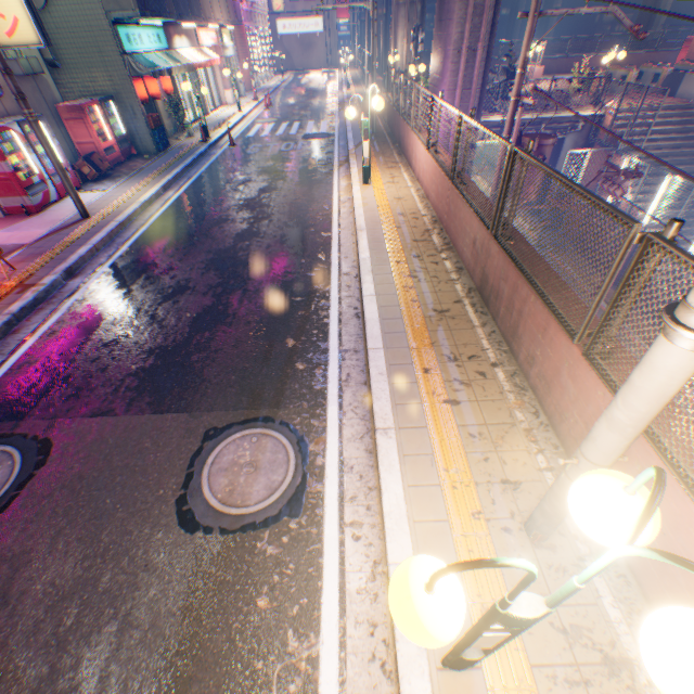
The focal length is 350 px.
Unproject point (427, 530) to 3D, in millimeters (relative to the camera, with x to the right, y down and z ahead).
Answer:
(741, 1685, 3182)

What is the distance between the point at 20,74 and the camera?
10.4m

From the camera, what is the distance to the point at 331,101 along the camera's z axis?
1009 inches

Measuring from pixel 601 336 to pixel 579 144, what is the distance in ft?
67.9

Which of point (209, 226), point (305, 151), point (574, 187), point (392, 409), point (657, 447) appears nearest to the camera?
point (657, 447)

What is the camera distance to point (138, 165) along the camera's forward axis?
13.7 meters

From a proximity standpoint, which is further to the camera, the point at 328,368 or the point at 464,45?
the point at 464,45

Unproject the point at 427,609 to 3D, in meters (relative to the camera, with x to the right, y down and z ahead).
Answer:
(0.27, 0.89, 1.18)

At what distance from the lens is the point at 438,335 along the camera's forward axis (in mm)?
5195

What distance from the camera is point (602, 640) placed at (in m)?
2.56

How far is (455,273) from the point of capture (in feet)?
21.2

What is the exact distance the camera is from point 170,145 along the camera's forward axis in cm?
1577

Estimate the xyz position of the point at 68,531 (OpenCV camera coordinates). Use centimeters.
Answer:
(-284, 189, 354)

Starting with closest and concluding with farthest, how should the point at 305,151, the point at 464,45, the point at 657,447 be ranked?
1. the point at 657,447
2. the point at 464,45
3. the point at 305,151

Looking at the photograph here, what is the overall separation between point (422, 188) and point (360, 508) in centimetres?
897

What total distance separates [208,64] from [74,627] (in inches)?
967

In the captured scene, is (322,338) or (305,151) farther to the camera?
(305,151)

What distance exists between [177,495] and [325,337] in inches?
116

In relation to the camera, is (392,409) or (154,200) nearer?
(392,409)

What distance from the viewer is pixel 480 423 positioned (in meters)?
4.01

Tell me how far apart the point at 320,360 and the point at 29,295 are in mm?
5963

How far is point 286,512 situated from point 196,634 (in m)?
1.16

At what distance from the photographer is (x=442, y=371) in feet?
15.3
